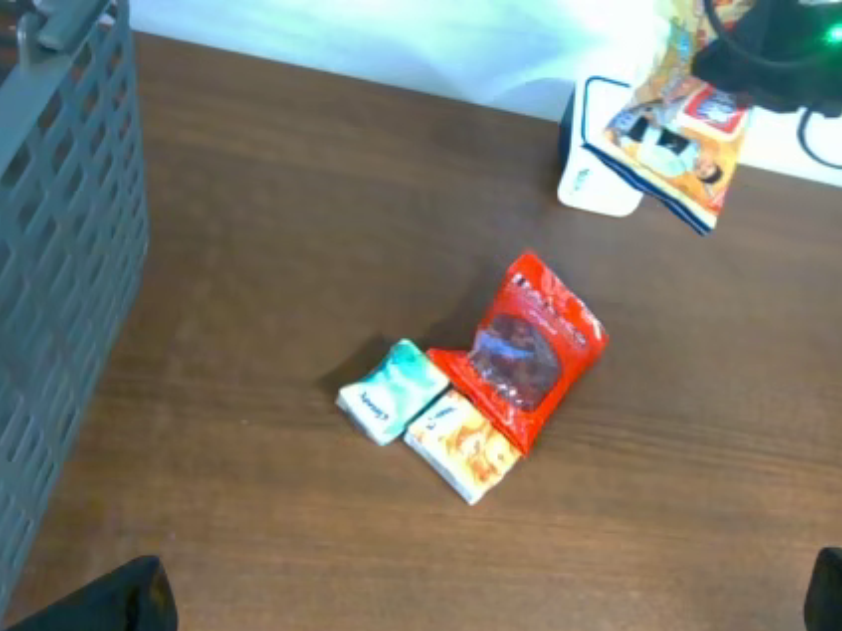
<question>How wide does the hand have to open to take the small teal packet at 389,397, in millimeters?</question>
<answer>approx. 47 mm</answer>
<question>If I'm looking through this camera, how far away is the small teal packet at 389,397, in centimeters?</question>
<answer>approx. 48.7 cm</answer>
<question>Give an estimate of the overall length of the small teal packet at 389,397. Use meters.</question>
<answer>approx. 0.076 m</answer>
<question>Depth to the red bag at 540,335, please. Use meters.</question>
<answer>approx. 0.547 m</answer>
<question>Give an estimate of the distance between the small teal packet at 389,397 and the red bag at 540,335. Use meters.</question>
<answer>approx. 0.141 m</answer>
